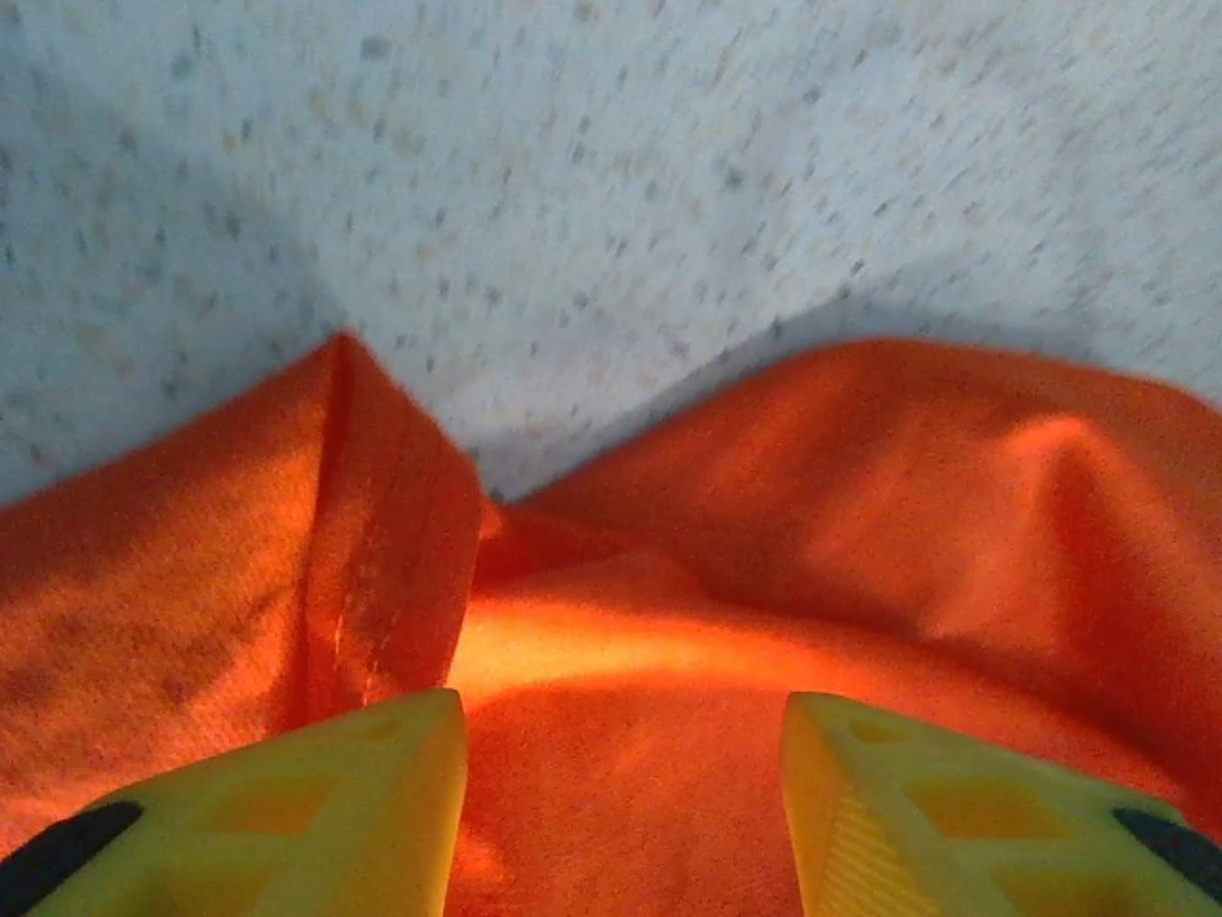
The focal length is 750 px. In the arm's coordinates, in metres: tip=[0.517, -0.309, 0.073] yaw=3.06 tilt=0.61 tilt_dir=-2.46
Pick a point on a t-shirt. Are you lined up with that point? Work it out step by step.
T-shirt: at (631, 650)
Going straight down, the gripper lands at: (526, 648)
Gap right in the picture ~ 0.019 m
Gap up in the picture ~ -0.002 m
Picture right, in the arm's axes = (cos(yaw), sin(yaw)) = (cos(3.06), sin(3.06)) = (-0.997, 0.082)
Picture up, in the arm's axes = (-sin(yaw), cos(yaw)) = (-0.082, -0.997)
Move = gap right * picture right + gap up * picture up = 0.019 * (-0.997, 0.082) + (-0.002) * (-0.082, -0.997) = (-0.019, 0.004) m
New position = tip + move = (0.517, -0.309) + (-0.019, 0.004) = (0.498, -0.305) m
Length of the move = sqrt((-0.019)**2 + 0.004**2) = 0.019 m
Lined up (within 0.02 m)? 0.019 < 0.02, so yes
